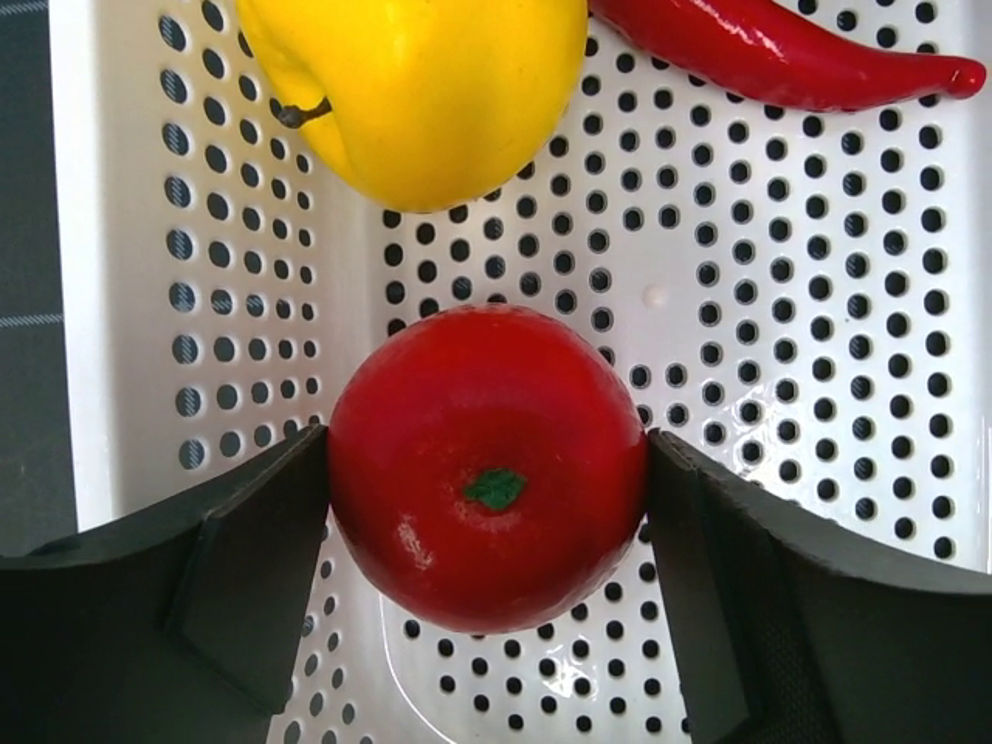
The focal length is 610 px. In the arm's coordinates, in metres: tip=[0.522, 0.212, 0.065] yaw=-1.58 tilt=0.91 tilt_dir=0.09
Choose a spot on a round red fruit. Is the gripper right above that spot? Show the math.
Round red fruit: at (487, 440)
Spot straight below the gripper: (487, 444)
Gap right in the image ≈ 0.006 m
Gap up in the image ≈ 0.004 m
Image right, in the arm's axes = (cos(yaw), sin(yaw)) = (cos(-1.58), sin(-1.58)) = (-0.009, -1.000)
Image up, in the arm's axes = (-sin(yaw), cos(yaw)) = (1.000, -0.009)
Move = gap right × image right + gap up × image up = 0.006 × (-0.009, -1.000) + 0.004 × (1.000, -0.009) = (0.004, -0.006) m
Goal = tip + move = (0.522, 0.212) + (0.004, -0.006) = (0.526, 0.206) m
Length of the move = √(0.004² + (-0.006)²) = 0.007 m
Lined up (within 0.02 m)? 0.007 < 0.02, so yes
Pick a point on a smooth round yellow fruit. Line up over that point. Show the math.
Smooth round yellow fruit: at (450, 92)
Spot straight below the gripper: (487, 444)
Gap right in the image ≈ -0.005 m
Gap up in the image ≈ 0.075 m
Image right, in the arm's axes = (cos(yaw), sin(yaw)) = (cos(-1.58), sin(-1.58)) = (-0.009, -1.000)
Image up, in the arm's axes = (-sin(yaw), cos(yaw)) = (1.000, -0.009)
Move = gap right × image right + gap up × image up = -0.005 × (-0.009, -1.000) + 0.075 × (1.000, -0.009) = (0.075, 0.004) m
Goal = tip + move = (0.522, 0.212) + (0.075, 0.004) = (0.597, 0.216) m
Length of the move = √(0.075² + 0.004²) = 0.075 m
Lined up already (within 0.02 m)? 0.075 ≥ 0.02, so no
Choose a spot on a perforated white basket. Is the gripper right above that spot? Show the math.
Perforated white basket: at (769, 267)
Spot straight below the gripper: (487, 444)
Gap right in the image ≈ 0.079 m
Gap up in the image ≈ 0.051 m
Image right, in the arm's axes = (cos(yaw), sin(yaw)) = (cos(-1.58), sin(-1.58)) = (-0.009, -1.000)
Image up, in the arm's axes = (-sin(yaw), cos(yaw)) = (1.000, -0.009)
Move = gap right × image right + gap up × image up = 0.079 × (-0.009, -1.000) + 0.051 × (1.000, -0.009) = (0.050, -0.079) m
Goal = tip + move = (0.522, 0.212) + (0.050, -0.079) = (0.572, 0.133) m
Length of the move = √(0.050² + (-0.079)²) = 0.093 m
Lined up (within 0.02 m)? 0.093 ≥ 0.02, so no
